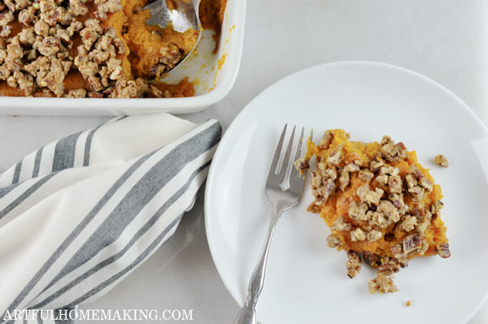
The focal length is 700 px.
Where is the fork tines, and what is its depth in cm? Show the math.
Location: (282, 170)
Edge pixels: (278, 185), (294, 126)
Span in the image = sqrt((294 - 278)^2 + (185 - 126)^2) = 61 px
Real span ≈ 5.0 cm
Distance from the camera = focal length * real span / span in the image = 700 * 5.0 / 61 = 57.4 cm
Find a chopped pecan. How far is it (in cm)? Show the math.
Location: (382, 285)
Edge pixels: (368, 283), (396, 286)
Span in the image = sqrt((396 - 368)^2 + (286 - 283)^2) = 28 px
Real span ≈ 2.2 cm
Distance from the camera = focal length * real span / span in the image = 700 * 2.2 / 28 = 55.0 cm
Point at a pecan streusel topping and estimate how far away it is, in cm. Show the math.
Location: (375, 203)
Edge pixels: (322, 136), (417, 256)
Span in the image = sqrt((417 - 322)^2 + (256 - 136)^2) = 153 px
Real span ≈ 11.8 cm
Distance from the camera = focal length * real span / span in the image = 700 * 11.8 / 153 = 54.0 cm
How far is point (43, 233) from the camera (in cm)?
53.3
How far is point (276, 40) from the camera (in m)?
0.626
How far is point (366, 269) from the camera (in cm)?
56.2
